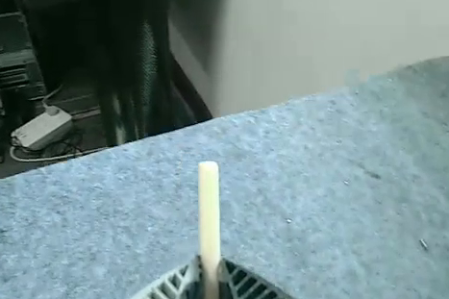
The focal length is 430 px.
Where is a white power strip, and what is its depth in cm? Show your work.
Location: (47, 127)
Endpoints: (21, 145), (68, 113)
Size in the image = √((68 - 21)² + (145 - 113)²) = 57 px
Physical size ≈ 16.1 cm
Distance = focal length · physical size / size in the image = 430 · 16.1 / 57 = 121.5 cm
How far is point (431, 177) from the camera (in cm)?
39.3
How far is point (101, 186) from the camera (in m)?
0.344
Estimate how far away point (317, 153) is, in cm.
38.9
